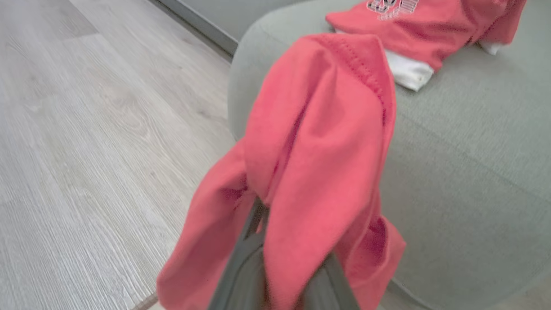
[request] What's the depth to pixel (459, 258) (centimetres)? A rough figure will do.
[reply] 32 cm
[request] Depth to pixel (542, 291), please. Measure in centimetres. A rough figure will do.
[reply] 54 cm
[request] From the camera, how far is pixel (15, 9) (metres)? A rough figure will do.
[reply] 1.06 m
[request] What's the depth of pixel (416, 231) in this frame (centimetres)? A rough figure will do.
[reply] 34 cm
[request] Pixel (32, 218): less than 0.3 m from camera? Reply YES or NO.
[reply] NO
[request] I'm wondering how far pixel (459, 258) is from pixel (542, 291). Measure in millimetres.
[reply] 465 mm
